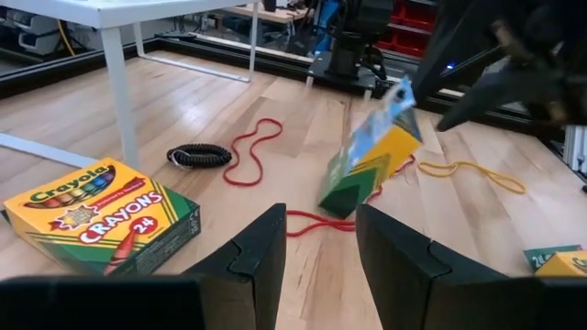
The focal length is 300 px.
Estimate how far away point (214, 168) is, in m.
0.293
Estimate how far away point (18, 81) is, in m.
0.347
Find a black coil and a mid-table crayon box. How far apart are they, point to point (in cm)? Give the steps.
Black coil: at (200, 155), depth ≈ 29.6 cm
Mid-table crayon box: at (105, 220), depth ≈ 18.4 cm
Gap across the image ≈ 5.1 cm
Depth gap = 29.6 - 18.4 = 11.2 cm
Straight-line distance = sqrt(gap across the image^2 + depth gap^2) = sqrt(5.1^2 + 11.2^2) = 12.3 cm
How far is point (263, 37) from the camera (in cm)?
237.2
